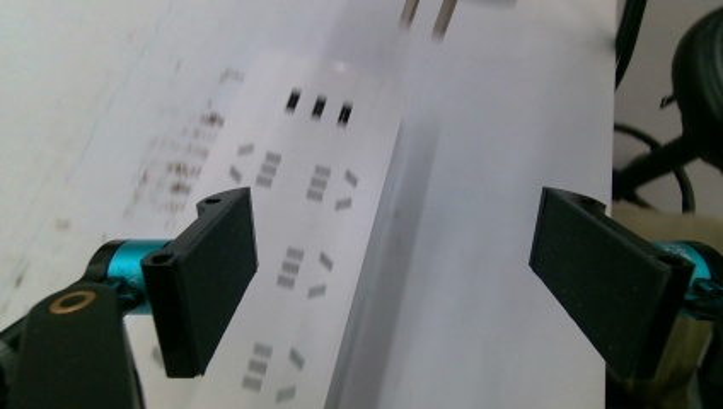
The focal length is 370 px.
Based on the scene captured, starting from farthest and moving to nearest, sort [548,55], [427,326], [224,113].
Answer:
[548,55]
[224,113]
[427,326]

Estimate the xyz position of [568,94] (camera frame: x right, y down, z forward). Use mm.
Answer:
(136, -72, 241)

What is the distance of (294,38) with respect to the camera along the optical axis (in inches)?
9.51

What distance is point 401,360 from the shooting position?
0.181 meters

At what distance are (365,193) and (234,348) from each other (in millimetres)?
89

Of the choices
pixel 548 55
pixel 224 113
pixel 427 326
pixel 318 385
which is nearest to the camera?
pixel 318 385

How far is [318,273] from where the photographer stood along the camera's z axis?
0.164 m

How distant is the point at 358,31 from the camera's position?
0.809 feet

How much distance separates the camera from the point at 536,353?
187 millimetres

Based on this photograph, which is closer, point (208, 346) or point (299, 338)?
point (208, 346)

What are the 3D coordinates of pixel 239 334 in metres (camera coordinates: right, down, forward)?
(-0.051, 0.054, 0.154)

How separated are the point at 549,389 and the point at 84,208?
0.257 metres

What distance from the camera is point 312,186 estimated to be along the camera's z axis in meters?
0.178

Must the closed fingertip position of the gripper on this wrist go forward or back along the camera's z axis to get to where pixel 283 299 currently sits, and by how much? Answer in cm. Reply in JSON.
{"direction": "forward", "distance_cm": 4.6}

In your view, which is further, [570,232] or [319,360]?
[319,360]

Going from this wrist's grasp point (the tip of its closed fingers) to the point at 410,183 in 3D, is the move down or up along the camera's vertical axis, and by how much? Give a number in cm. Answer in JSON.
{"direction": "up", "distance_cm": 2.0}

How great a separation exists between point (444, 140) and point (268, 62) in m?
0.110

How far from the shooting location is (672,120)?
0.994m

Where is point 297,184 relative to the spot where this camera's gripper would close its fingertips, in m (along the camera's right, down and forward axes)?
(-0.040, -0.017, 0.064)

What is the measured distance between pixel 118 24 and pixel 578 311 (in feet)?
0.962

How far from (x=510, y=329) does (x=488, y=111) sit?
130 mm

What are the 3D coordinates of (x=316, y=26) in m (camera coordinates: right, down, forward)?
(-0.030, -0.119, 0.246)

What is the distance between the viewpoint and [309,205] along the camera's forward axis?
0.573 ft

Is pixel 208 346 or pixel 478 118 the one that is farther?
pixel 478 118

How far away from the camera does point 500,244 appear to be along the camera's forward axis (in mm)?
205

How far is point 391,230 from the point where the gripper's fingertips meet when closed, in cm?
9.0
